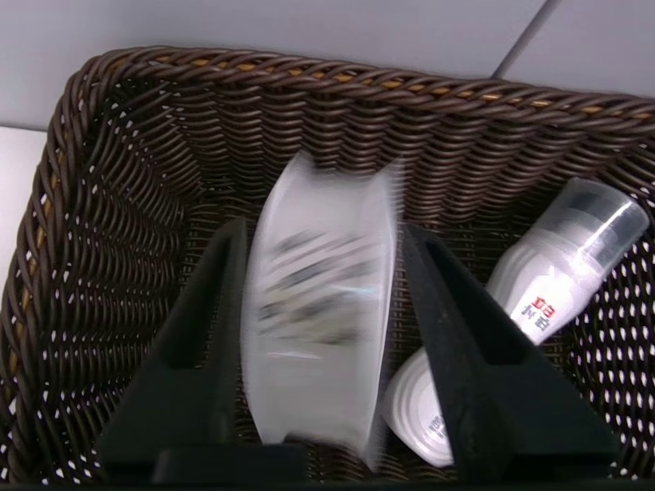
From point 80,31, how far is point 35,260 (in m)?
0.107

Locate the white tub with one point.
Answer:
(320, 320)

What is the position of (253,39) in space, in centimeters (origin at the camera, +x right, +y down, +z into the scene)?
(-3.2, -8.8, 18.7)

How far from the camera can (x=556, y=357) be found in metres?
0.267

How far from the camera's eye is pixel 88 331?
0.184 metres

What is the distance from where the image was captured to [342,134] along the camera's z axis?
0.707ft

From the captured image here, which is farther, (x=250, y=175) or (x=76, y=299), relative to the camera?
(x=250, y=175)

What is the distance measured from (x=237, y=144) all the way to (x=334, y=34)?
7.7 cm

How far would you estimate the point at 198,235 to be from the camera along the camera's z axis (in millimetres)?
266

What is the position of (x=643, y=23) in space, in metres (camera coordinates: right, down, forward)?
(0.111, -0.078, 0.165)

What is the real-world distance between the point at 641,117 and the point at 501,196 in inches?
2.90

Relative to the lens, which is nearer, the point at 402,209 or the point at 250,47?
the point at 250,47

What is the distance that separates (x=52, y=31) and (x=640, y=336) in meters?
0.317

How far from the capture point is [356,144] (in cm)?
21.9

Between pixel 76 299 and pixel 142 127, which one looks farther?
pixel 142 127

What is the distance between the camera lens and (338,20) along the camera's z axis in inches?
6.81

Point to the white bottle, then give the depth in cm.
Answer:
[542, 301], 23.0 cm

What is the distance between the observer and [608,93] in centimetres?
20.2

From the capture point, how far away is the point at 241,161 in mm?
244
